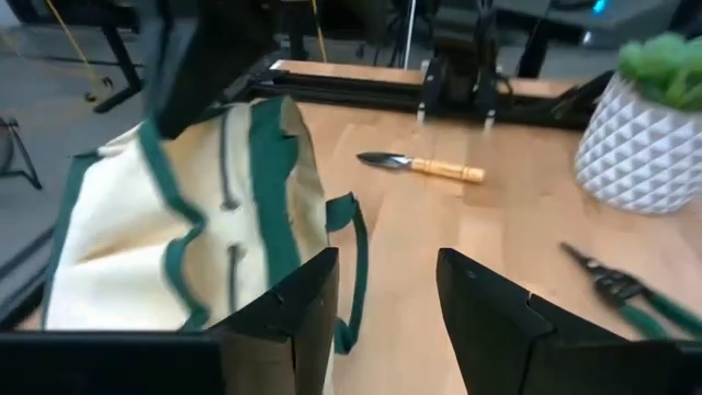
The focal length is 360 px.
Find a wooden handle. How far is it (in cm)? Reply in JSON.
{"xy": [472, 175], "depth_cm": 44.9}
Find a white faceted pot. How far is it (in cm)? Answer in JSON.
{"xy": [640, 151], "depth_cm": 36.5}
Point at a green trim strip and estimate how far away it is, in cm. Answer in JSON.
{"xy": [181, 206], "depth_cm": 17.4}
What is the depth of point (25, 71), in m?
2.96
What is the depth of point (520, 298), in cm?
7.2
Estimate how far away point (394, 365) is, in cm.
28.8
